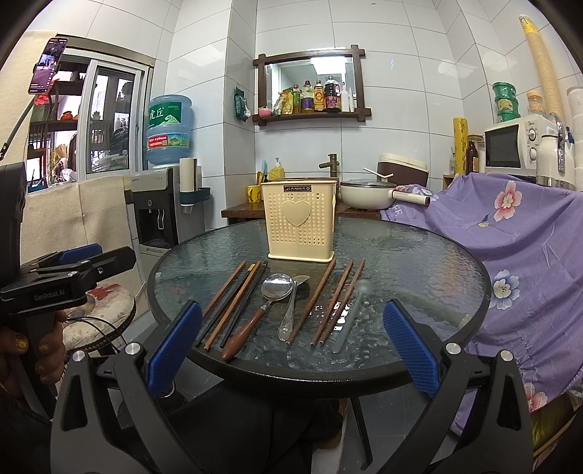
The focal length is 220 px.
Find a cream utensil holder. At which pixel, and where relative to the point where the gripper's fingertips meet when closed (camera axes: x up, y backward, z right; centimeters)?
(300, 221), offset (6.4, -29.7, 1.5)

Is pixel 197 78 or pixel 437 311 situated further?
pixel 197 78

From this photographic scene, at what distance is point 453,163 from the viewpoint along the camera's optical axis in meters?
1.081

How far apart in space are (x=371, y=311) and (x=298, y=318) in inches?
3.80

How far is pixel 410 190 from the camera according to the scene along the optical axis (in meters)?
0.900

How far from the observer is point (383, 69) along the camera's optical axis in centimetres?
109.1

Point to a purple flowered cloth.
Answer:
(528, 233)

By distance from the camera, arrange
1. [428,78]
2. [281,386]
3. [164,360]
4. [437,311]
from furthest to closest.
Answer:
[428,78] → [437,311] → [281,386] → [164,360]

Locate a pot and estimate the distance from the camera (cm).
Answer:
[368,195], 94.2 cm

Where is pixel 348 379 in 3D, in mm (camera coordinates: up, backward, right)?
(-126, -164, 50)

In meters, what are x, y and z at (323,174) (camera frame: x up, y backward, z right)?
(0.396, -1.405, 0.207)

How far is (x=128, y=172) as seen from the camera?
1020 millimetres

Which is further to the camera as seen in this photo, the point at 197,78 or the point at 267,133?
the point at 267,133

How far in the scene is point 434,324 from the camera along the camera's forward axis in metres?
0.223

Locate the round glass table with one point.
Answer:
(419, 263)

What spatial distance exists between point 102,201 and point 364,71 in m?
1.743

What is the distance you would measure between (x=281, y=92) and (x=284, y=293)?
1.481 m

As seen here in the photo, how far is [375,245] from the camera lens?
523mm

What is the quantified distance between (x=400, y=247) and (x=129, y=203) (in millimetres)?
1303

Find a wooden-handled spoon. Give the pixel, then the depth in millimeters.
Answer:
(273, 292), 307 millimeters

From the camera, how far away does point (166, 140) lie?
0.944 metres

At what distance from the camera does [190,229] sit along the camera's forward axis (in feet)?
3.727

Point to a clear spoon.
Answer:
[348,323]
